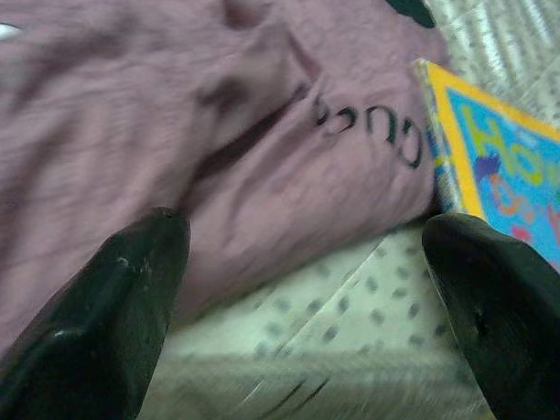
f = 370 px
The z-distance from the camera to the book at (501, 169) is 21.6 centimeters.
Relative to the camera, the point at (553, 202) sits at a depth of 23.2 centimeters.
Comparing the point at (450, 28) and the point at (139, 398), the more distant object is the point at (450, 28).
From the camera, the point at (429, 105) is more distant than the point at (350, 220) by 5.7 centimeters.
